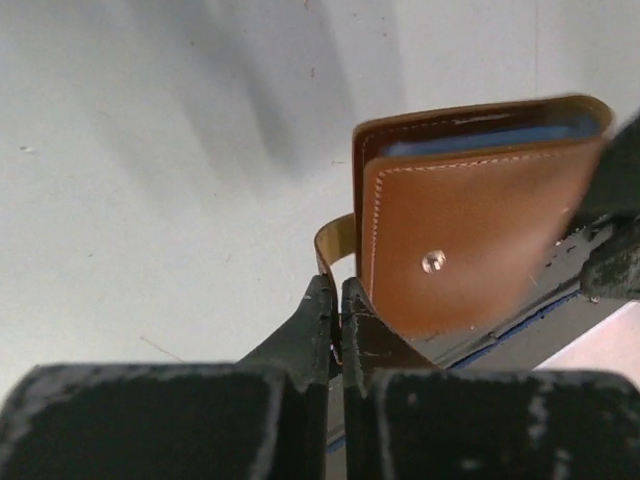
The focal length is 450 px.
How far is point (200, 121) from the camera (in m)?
0.190
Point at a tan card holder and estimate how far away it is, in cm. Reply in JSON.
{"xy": [467, 242], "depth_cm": 14.4}
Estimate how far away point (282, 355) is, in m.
0.082
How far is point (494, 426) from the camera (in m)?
0.031
